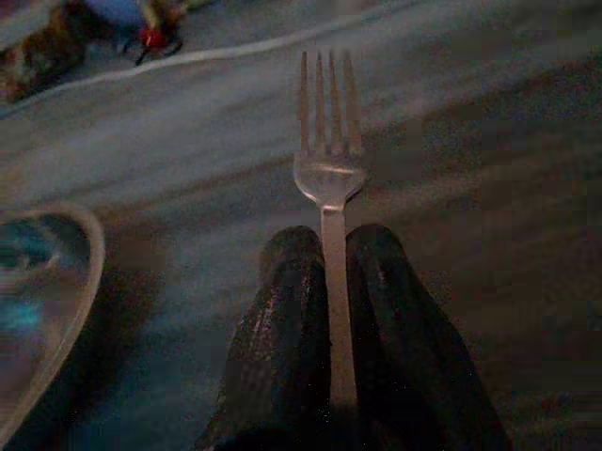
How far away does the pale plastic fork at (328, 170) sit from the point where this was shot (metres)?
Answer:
0.128 m
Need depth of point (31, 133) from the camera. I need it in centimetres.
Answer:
36.6 cm
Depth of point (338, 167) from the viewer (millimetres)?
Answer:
130 mm
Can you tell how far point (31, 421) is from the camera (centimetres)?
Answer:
11.7 cm
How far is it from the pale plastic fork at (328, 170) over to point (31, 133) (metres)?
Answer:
0.365 m
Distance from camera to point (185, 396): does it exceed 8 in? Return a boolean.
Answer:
false
